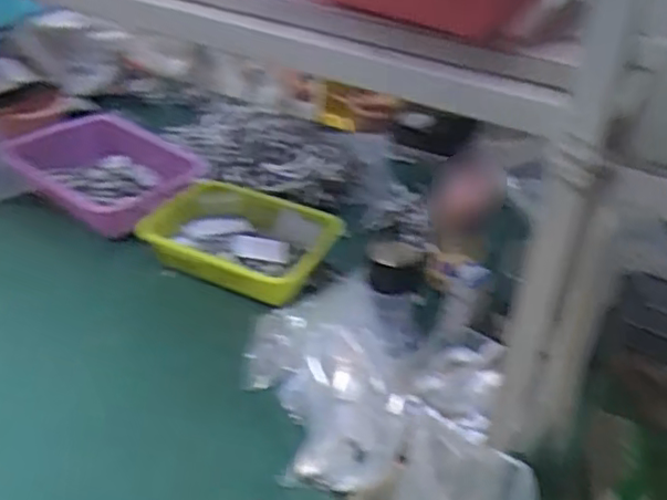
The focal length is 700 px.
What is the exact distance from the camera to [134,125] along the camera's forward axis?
50.36 inches

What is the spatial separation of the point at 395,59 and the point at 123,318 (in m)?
0.660

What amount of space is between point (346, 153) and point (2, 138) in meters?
0.574

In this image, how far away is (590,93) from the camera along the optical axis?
52.4 cm

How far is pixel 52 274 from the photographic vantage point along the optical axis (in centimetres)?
111.8

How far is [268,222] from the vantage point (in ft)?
3.665

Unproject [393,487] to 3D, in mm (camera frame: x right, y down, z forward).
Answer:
(64, 252, 730)

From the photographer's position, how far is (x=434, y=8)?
74.1 cm

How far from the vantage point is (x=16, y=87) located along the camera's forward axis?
4.322 ft

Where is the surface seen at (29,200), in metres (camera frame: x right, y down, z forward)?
(-0.490, -0.079, 1.170)

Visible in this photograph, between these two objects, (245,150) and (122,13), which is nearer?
(122,13)

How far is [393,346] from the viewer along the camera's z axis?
88.9cm

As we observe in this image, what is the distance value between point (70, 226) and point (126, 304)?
0.586 feet

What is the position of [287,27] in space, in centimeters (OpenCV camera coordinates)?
(-4.0, -19.7, 62.4)

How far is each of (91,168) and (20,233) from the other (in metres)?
0.172

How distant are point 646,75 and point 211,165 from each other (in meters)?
0.759

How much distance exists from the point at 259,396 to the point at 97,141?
2.157 ft

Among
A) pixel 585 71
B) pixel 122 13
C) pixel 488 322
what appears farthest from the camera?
pixel 488 322

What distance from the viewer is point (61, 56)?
143.4 centimetres

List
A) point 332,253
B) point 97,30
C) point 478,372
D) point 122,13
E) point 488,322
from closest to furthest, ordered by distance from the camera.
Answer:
point 122,13
point 478,372
point 488,322
point 332,253
point 97,30

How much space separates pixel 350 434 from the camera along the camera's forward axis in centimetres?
80.1

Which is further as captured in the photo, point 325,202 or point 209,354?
point 325,202
